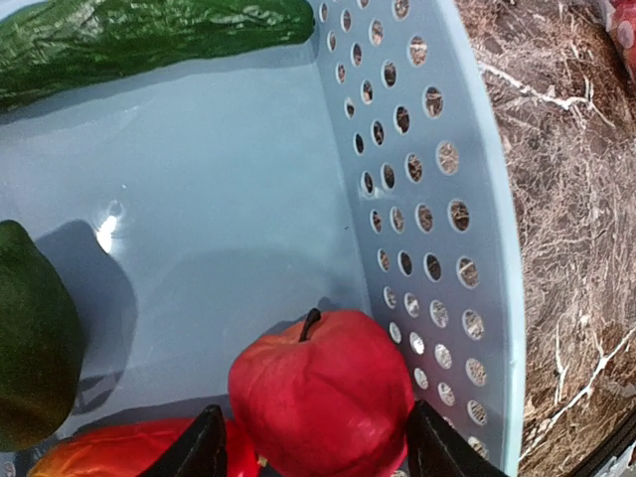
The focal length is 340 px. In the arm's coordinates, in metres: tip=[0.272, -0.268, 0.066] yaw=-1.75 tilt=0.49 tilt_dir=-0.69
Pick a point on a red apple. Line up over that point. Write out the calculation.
Red apple: at (321, 392)
Going straight down, the gripper lands at: (317, 420)
Offset right in the picture ≈ -0.001 m
Offset up in the picture ≈ 0.014 m
Picture right, in the arm's axes = (cos(yaw), sin(yaw)) = (cos(-1.75), sin(-1.75)) = (-0.178, -0.984)
Picture up, in the arm's axes = (-sin(yaw), cos(yaw)) = (0.984, -0.178)
Move = offset right × picture right + offset up × picture up = -0.001 × (-0.178, -0.984) + 0.014 × (0.984, -0.178) = (0.014, -0.002) m
New position = tip + move = (0.272, -0.268) + (0.014, -0.002) = (0.286, -0.270) m
Length of the move = √(0.014² + (-0.002)²) = 0.014 m
Already lined up (within 0.02 m)? 0.014 < 0.02, so yes
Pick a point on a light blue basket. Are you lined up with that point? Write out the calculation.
Light blue basket: at (243, 206)
Going straight down, the gripper lands at: (317, 420)
Offset right in the picture ≈ -0.016 m
Offset up in the picture ≈ 0.068 m
Picture right, in the arm's axes = (cos(yaw), sin(yaw)) = (cos(-1.75), sin(-1.75)) = (-0.178, -0.984)
Picture up, in the arm's axes = (-sin(yaw), cos(yaw)) = (0.984, -0.178)
Move = offset right × picture right + offset up × picture up = -0.016 × (-0.178, -0.984) + 0.068 × (0.984, -0.178) = (0.070, 0.004) m
New position = tip + move = (0.272, -0.268) + (0.070, 0.004) = (0.342, -0.264) m
Length of the move = √(0.070² + 0.004²) = 0.070 m
Lined up (within 0.02 m)? 0.070 ≥ 0.02, so no
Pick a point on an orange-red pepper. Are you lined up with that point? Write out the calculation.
Orange-red pepper: at (117, 451)
Going straight down, the gripper lands at: (317, 420)
Offset right in the picture ≈ -0.069 m
Offset up in the picture ≈ -0.020 m
Picture right, in the arm's axes = (cos(yaw), sin(yaw)) = (cos(-1.75), sin(-1.75)) = (-0.178, -0.984)
Picture up, in the arm's axes = (-sin(yaw), cos(yaw)) = (0.984, -0.178)
Move = offset right × picture right + offset up × picture up = -0.069 × (-0.178, -0.984) + (-0.020) × (0.984, -0.178) = (-0.007, 0.071) m
New position = tip + move = (0.272, -0.268) + (-0.007, 0.071) = (0.265, -0.197) m
Length of the move = √((-0.007)² + 0.071²) = 0.071 m
Lined up (within 0.02 m)? 0.071 ≥ 0.02, so no
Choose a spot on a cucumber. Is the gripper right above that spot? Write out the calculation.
Cucumber: at (61, 45)
Going straight down, the gripper lands at: (317, 420)
Offset right in the picture ≈ -0.090 m
Offset up in the picture ≈ 0.127 m
Picture right, in the arm's axes = (cos(yaw), sin(yaw)) = (cos(-1.75), sin(-1.75)) = (-0.178, -0.984)
Picture up, in the arm's axes = (-sin(yaw), cos(yaw)) = (0.984, -0.178)
Move = offset right × picture right + offset up × picture up = -0.090 × (-0.178, -0.984) + 0.127 × (0.984, -0.178) = (0.141, 0.066) m
New position = tip + move = (0.272, -0.268) + (0.141, 0.066) = (0.413, -0.202) m
Length of the move = √(0.141² + 0.066²) = 0.156 m
Lined up (within 0.02 m)? 0.156 ≥ 0.02, so no
